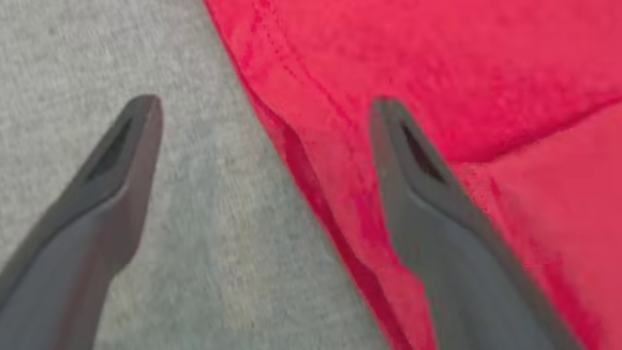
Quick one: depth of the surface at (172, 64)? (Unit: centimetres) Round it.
The surface at (172, 64) is at a depth of 15cm.
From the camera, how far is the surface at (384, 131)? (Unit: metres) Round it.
The surface at (384, 131) is at a depth of 0.10m.
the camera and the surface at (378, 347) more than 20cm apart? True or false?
false
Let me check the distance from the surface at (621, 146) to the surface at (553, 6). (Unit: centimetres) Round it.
The straight-line distance between the surface at (621, 146) and the surface at (553, 6) is 5cm.
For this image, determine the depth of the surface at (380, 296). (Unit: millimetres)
In camera coordinates, the surface at (380, 296) has a depth of 154mm.
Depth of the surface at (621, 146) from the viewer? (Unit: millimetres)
In this image, the depth of the surface at (621, 146) is roughly 161mm.
